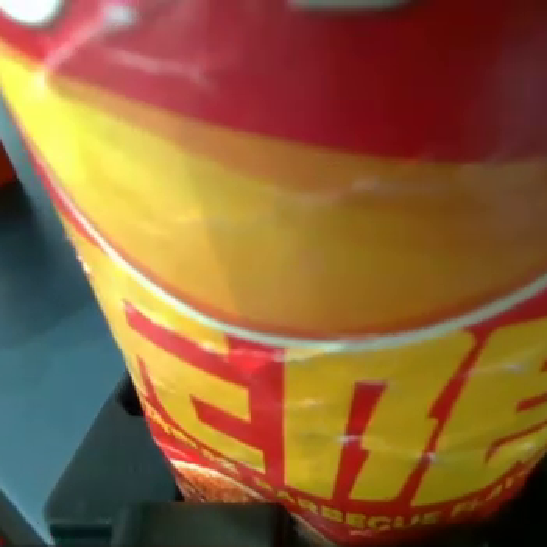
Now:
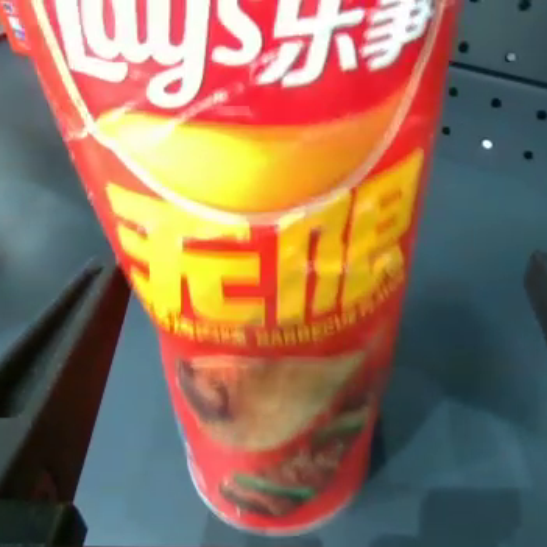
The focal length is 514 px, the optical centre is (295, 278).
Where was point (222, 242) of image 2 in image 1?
moved
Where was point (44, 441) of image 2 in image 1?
on the gripper
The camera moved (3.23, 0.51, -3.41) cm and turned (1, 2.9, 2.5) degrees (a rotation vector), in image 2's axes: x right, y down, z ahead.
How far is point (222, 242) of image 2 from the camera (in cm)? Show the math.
Match in image 1: it moved, so can't triangulate
Depth by eye ≈ 7.9 cm
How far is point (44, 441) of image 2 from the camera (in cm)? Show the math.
Match in image 1: it moves with the camera, so can't triangulate
Depth by eye ≈ 7.8 cm
